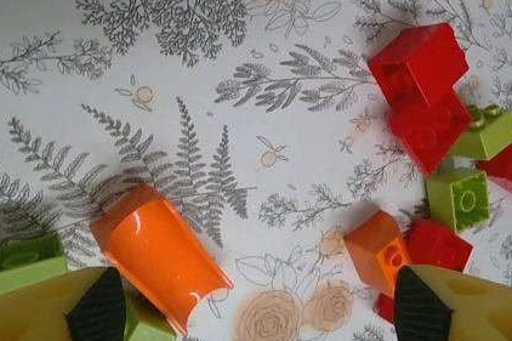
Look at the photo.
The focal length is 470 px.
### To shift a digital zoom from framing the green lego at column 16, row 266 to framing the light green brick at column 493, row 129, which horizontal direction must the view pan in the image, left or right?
Right.

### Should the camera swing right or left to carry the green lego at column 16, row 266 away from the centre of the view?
Right.

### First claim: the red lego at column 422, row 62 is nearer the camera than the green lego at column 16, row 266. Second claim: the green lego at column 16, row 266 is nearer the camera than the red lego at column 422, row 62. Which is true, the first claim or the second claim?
The second claim.

